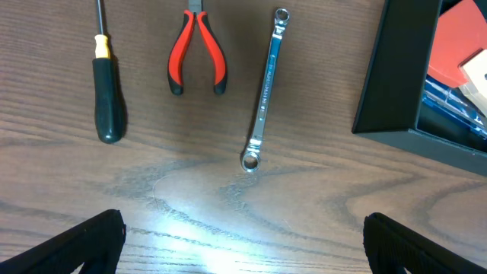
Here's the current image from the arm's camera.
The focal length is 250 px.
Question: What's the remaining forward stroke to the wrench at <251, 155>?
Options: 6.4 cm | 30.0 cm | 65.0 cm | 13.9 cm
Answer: 13.9 cm

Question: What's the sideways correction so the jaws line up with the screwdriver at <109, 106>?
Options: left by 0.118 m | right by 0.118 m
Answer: left by 0.118 m

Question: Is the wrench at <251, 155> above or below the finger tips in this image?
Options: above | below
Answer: above

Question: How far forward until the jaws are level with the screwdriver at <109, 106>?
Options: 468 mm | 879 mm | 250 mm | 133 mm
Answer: 133 mm

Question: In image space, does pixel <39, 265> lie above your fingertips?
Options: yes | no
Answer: no

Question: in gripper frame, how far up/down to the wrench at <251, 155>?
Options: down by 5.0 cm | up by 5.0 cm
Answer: down by 5.0 cm

